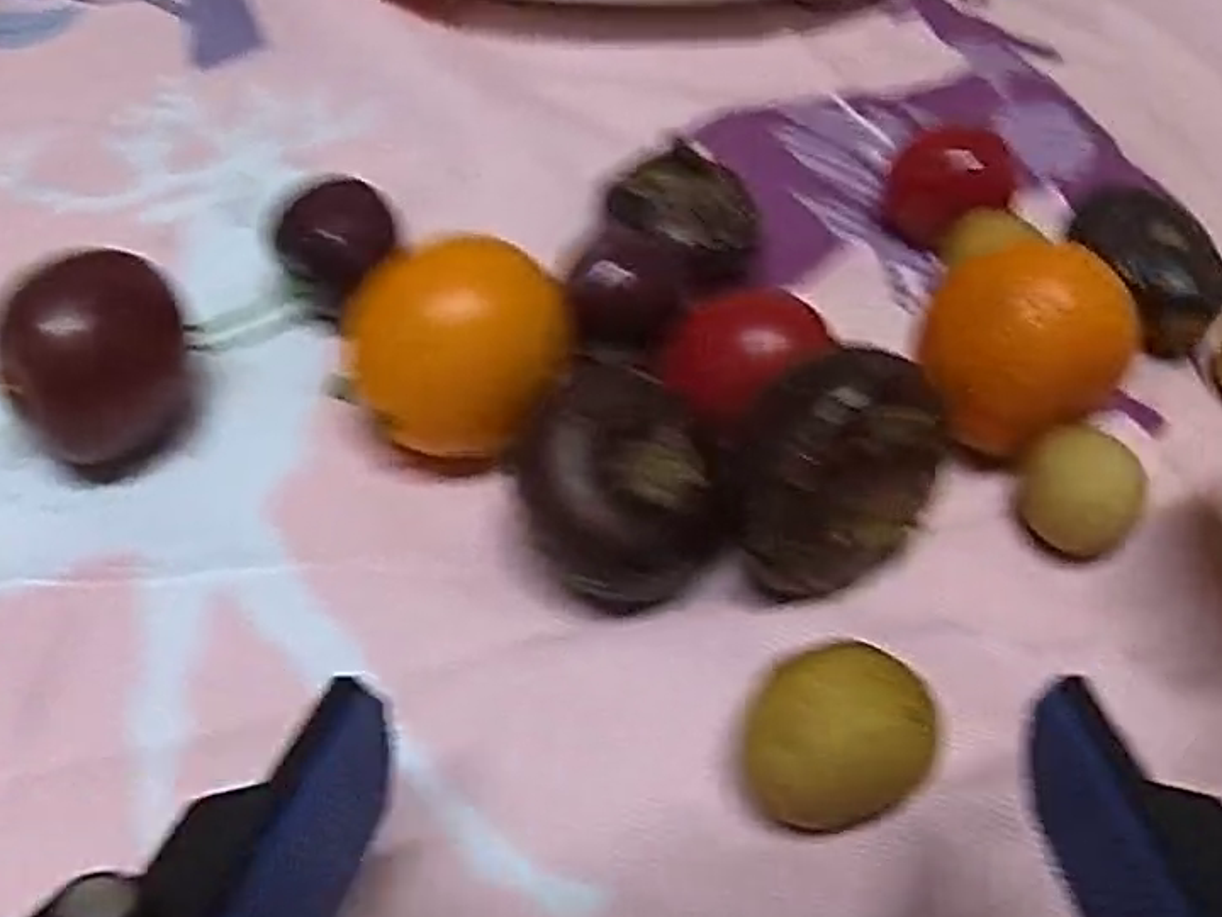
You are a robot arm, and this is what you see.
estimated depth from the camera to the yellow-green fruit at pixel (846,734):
5.3 inches
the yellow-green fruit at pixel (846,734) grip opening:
1.1 inches
